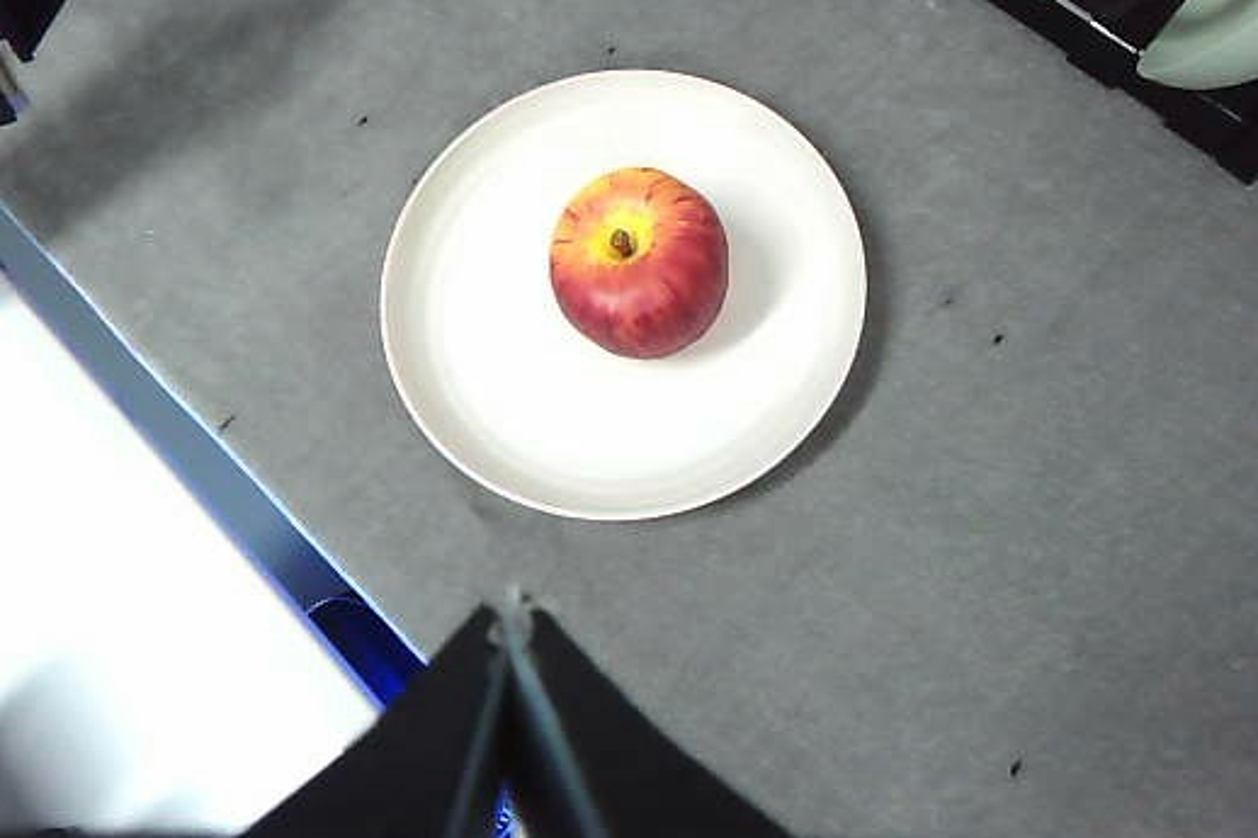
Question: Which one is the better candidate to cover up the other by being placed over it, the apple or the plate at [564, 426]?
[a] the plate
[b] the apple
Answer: [a]

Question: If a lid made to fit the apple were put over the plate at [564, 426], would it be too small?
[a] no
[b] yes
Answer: [b]

